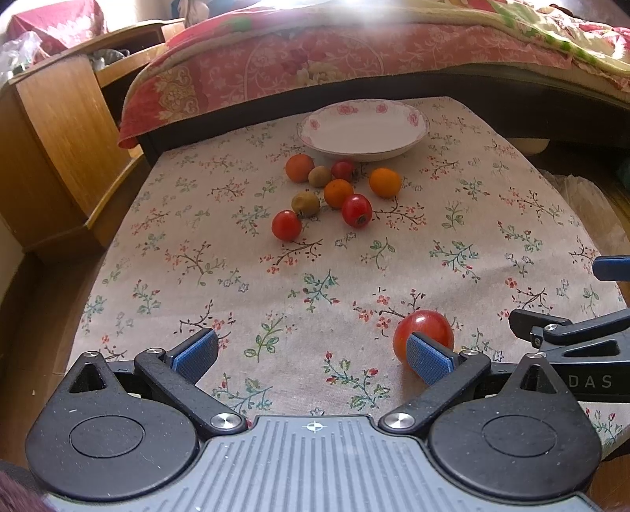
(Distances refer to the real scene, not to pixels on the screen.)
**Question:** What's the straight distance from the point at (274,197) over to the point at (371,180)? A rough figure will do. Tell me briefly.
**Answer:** 115mm

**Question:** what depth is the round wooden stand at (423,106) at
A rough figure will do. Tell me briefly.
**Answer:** I can't see the round wooden stand here.

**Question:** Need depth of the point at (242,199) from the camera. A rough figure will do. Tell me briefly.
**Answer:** Roughly 350mm.

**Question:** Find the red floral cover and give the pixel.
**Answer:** (315,59)

